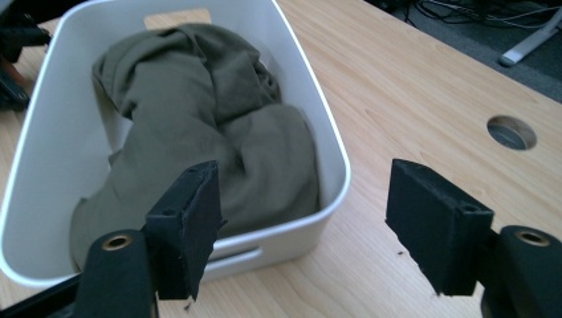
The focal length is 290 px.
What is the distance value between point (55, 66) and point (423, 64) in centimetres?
41.8

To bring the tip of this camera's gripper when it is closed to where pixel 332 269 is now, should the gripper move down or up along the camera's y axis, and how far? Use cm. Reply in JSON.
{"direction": "down", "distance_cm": 8.6}

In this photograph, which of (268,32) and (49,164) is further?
(268,32)

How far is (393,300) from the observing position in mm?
229

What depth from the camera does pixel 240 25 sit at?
34.3cm

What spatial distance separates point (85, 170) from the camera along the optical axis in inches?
10.03

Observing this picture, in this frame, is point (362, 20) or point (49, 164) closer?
point (49, 164)

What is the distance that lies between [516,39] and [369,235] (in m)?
1.853

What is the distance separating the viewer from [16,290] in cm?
23.7

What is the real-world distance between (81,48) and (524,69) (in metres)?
1.785

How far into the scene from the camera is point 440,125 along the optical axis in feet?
1.086

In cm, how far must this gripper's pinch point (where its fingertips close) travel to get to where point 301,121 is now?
14.9

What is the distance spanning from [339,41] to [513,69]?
1.440 metres

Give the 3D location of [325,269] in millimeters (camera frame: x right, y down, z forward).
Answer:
(38, 93, 241)

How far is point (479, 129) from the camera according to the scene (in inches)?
12.93

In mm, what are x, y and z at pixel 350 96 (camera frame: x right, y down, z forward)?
(86, -77, 356)

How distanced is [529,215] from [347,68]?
0.254 metres

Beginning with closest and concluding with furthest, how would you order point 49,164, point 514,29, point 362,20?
point 49,164
point 362,20
point 514,29

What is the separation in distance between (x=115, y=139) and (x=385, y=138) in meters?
0.298

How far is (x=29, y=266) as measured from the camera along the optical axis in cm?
17.0

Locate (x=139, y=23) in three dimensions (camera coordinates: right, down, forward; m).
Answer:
(-0.156, -0.151, 0.318)

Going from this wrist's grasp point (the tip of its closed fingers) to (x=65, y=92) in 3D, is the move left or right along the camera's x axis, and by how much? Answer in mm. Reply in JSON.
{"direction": "left", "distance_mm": 200}

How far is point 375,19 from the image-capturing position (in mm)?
450

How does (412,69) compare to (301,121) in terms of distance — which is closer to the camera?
(301,121)

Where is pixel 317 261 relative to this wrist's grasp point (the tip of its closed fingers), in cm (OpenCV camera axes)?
(2.3, 8.1, 13.2)

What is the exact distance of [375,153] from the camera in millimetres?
308

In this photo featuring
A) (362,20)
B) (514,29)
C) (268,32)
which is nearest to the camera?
(268,32)
